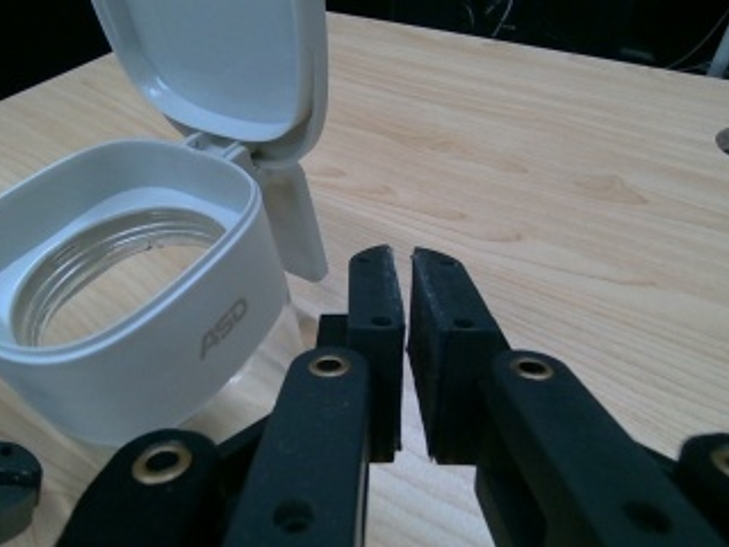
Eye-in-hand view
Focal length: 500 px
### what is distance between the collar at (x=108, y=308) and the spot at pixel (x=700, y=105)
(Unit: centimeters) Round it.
39 centimeters

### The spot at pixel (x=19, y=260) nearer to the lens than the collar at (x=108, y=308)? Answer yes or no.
yes

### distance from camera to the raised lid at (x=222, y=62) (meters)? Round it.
0.16 meters

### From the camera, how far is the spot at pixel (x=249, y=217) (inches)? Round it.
5 inches

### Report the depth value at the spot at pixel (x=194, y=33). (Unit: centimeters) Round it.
16 centimeters

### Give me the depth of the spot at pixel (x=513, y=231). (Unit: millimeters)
264 millimeters

